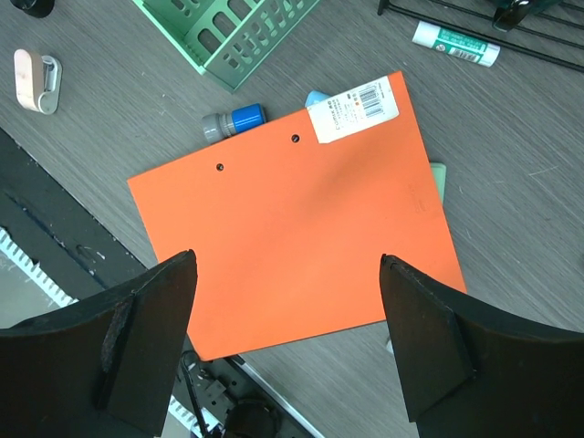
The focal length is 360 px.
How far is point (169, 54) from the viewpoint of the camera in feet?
1.31

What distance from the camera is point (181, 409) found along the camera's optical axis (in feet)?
1.51

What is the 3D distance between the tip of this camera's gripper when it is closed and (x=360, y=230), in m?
0.23

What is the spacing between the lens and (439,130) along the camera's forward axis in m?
0.37

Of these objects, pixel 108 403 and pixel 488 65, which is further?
pixel 488 65

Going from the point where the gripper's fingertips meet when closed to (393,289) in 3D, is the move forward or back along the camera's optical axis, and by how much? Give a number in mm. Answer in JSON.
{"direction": "back", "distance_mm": 21}

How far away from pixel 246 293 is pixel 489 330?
350mm

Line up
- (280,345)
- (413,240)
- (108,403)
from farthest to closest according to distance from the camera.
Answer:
(280,345) → (413,240) → (108,403)

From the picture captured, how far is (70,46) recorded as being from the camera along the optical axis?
41.4 cm

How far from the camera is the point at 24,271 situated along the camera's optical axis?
467 millimetres

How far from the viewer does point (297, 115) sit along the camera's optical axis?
352 millimetres

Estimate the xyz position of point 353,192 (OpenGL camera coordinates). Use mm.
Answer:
(60, 26, -356)

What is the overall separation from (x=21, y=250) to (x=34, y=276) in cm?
3.8

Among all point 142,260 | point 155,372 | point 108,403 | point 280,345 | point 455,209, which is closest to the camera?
point 108,403

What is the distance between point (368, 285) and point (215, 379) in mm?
229

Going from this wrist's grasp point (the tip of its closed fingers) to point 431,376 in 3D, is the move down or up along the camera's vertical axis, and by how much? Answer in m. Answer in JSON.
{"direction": "down", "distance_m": 0.024}

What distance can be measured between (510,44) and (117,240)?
0.48 metres

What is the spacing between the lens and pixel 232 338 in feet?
1.36

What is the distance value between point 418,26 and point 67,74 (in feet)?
1.31

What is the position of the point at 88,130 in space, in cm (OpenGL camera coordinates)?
(-24.6, 10.6, -42.6)

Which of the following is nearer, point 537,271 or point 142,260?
point 537,271

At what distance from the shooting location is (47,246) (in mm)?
455

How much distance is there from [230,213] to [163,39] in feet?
0.69

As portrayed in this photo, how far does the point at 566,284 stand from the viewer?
37.3 cm

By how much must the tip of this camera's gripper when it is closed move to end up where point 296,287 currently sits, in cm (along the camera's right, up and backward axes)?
(0.6, -5.7, -23.9)

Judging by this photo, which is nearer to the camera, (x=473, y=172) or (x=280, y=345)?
(x=473, y=172)

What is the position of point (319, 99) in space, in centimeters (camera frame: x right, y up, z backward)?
(2.7, 12.1, -36.5)
